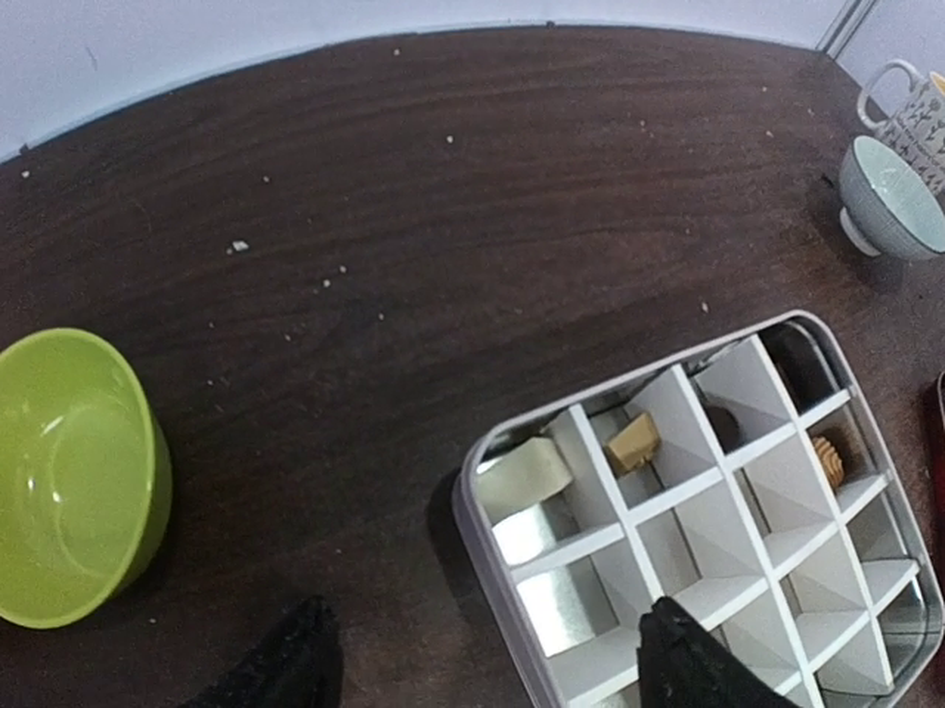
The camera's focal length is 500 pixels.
Query: Should you shift left or right to be lined up with the white bowl @ [891, 214]?
Result: Right
Query: How far across, left or right, is the tray @ [808, 578] from the jaws (cm)? A rough figure will do.
Result: Right 15 centimetres
Query: The gripper must shift which way to line up with the green bowl @ [83, 449], left or right?
Result: Left
Query: In the gripper's camera frame: up or down to point at the white bowl @ [891, 214]?
Result: Up
Query: In the direction the fingers point, how far is the tray @ [808, 578] ahead of the jaws (cm)? A rough figure will do.
Result: 6 centimetres
